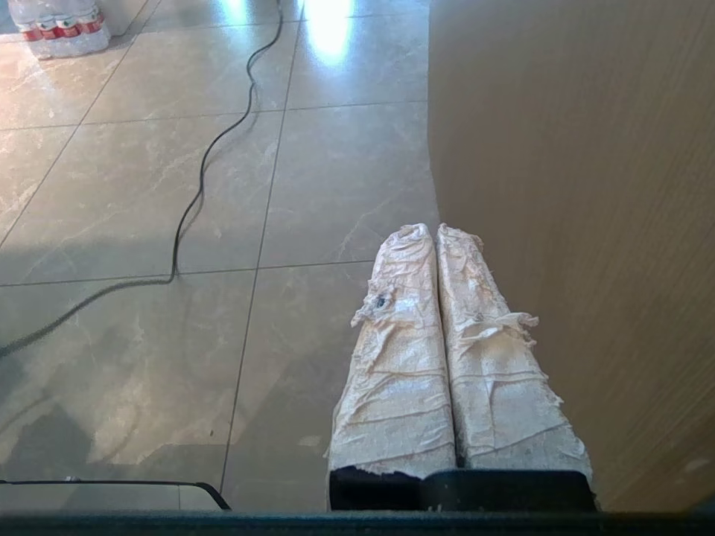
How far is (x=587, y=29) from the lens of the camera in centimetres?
28.2

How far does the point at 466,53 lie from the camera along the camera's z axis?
0.652 m

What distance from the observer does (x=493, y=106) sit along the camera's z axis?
0.525 m

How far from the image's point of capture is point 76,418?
84.0 centimetres

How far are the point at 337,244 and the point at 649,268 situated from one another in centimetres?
84.4

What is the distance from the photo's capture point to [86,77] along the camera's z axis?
1667 millimetres

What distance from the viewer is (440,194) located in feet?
3.355

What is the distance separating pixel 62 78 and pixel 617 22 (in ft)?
6.188

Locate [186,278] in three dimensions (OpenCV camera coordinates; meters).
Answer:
(-0.357, 0.021, 1.030)

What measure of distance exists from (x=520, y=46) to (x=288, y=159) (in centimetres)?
91.5

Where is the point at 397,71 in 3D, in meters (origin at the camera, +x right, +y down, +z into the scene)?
(0.126, -0.630, 1.535)

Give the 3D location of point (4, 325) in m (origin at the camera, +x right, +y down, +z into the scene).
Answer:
(-0.696, 0.114, 0.989)

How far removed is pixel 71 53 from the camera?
69.41 inches

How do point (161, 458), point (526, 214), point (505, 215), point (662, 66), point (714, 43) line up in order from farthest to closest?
point (161, 458) → point (505, 215) → point (526, 214) → point (662, 66) → point (714, 43)

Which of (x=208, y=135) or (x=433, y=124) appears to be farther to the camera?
(x=208, y=135)

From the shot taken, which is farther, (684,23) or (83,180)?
(83,180)

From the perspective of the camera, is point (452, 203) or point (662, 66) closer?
point (662, 66)

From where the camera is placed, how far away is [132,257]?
1084 millimetres

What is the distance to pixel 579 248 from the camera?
1.040ft

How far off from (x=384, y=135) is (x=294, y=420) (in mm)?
812

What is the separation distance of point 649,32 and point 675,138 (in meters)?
0.056

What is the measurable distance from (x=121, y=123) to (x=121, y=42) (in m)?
0.586

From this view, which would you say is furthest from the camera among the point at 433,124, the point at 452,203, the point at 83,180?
the point at 83,180
